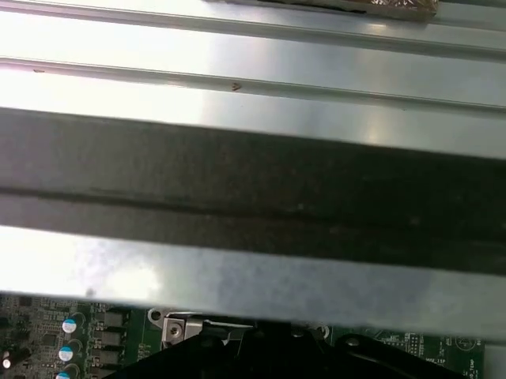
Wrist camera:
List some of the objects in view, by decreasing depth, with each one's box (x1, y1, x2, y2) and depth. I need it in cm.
green circuit board: [330, 327, 485, 379], 17.9 cm
green circuit board: [0, 296, 161, 379], 17.0 cm

